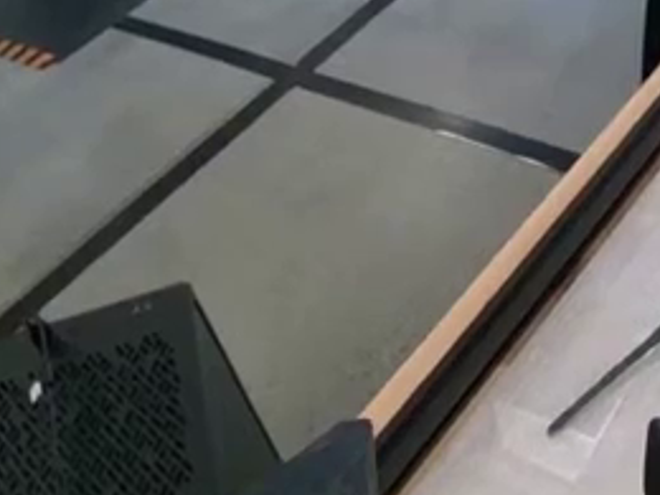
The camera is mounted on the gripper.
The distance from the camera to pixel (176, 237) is 1.95m.
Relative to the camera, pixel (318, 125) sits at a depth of 2.15m.
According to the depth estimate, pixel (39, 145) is 2.35m from the camera.
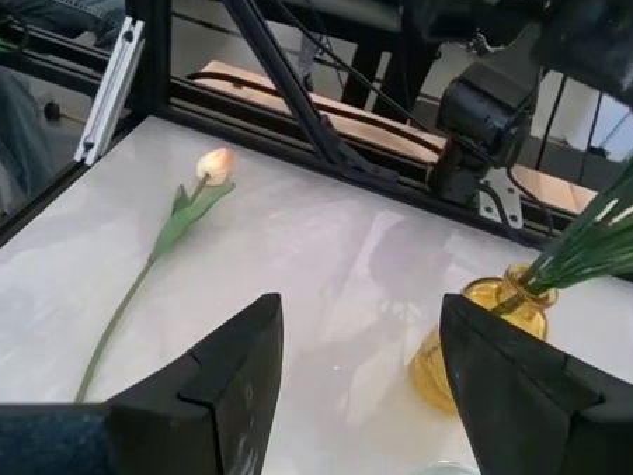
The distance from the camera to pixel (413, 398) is 0.35m.
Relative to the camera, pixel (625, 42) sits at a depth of 0.19m.
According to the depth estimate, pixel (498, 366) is 0.08m from the camera.
